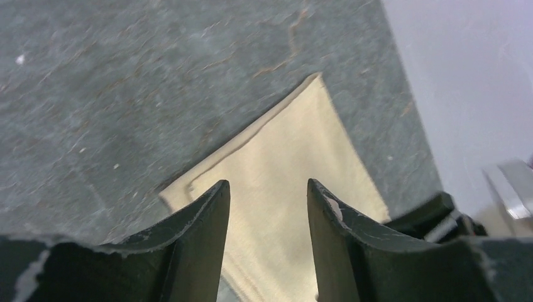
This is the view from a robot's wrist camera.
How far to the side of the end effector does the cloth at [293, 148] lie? Right 2.9 cm.
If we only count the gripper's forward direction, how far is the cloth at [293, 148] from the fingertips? 12.6 cm.
